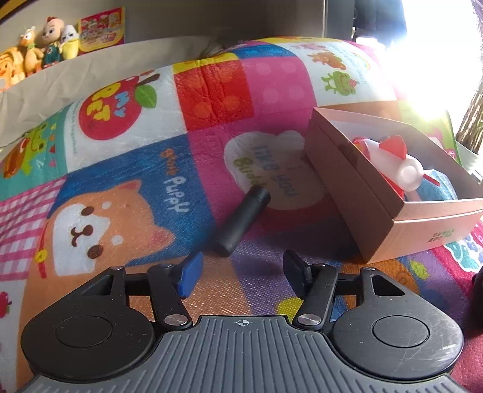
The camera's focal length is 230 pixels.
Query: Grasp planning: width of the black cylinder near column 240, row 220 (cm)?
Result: about 1.9 cm
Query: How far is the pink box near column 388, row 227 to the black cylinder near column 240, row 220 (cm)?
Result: about 11.9 cm
